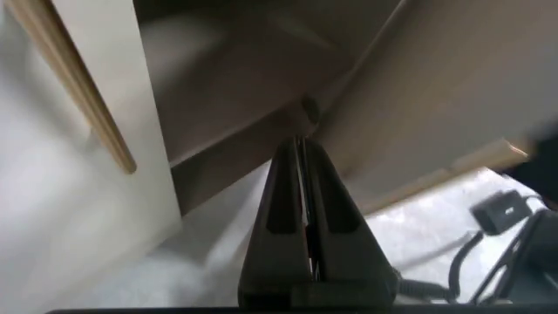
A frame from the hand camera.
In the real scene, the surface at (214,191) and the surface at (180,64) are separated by 0.286 m, point to point.
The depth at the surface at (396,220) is 0.813 m.
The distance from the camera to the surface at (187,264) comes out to 0.642 m.
